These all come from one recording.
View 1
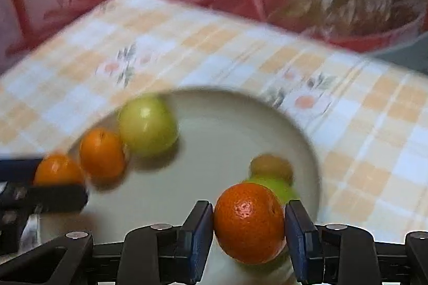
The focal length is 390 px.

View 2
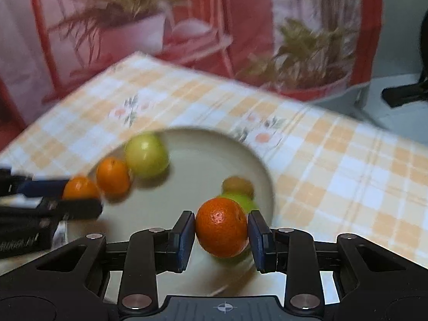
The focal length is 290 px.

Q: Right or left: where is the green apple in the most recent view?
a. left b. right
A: a.
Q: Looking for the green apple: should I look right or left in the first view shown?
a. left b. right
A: a.
